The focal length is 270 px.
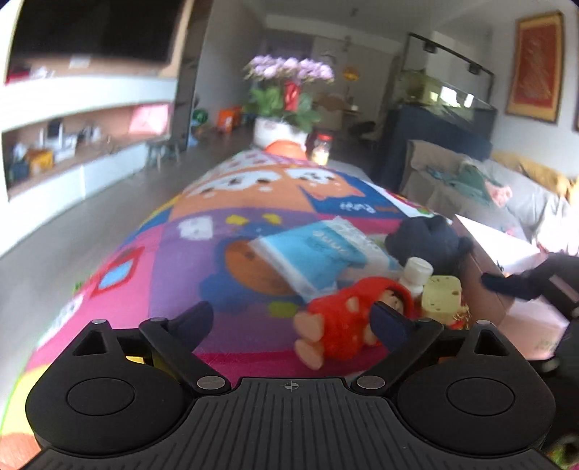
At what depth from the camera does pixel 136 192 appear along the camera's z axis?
1.484 m

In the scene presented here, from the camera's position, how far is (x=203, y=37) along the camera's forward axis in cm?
199.8

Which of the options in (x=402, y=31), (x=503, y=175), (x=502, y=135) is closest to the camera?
(x=503, y=175)

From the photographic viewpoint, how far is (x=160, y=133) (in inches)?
77.37

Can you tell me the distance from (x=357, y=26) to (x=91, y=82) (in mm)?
4713

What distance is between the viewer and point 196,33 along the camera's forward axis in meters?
1.920

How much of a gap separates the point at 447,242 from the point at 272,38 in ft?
19.251

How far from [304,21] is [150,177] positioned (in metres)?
4.676

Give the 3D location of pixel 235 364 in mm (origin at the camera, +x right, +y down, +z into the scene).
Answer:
(-32, 73, 143)

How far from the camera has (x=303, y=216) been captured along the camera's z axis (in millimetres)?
336

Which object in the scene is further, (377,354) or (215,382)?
(377,354)

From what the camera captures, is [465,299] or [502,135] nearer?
[465,299]

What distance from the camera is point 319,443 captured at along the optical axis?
0.135ft

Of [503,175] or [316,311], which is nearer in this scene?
[316,311]

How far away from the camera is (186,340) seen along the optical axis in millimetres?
105

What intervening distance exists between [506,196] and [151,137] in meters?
2.594

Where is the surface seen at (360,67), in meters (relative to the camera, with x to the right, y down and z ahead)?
(1.343, -3.300, 4.302)

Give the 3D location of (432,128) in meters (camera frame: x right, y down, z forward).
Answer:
(1.146, -0.893, 1.835)

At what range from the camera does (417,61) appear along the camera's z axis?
1848 millimetres

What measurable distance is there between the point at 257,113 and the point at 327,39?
4661 mm

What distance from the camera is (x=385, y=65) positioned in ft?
13.466

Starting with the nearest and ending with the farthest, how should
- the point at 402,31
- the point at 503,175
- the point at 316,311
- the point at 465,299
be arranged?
the point at 316,311
the point at 465,299
the point at 503,175
the point at 402,31

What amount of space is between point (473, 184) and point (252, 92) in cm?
131.9
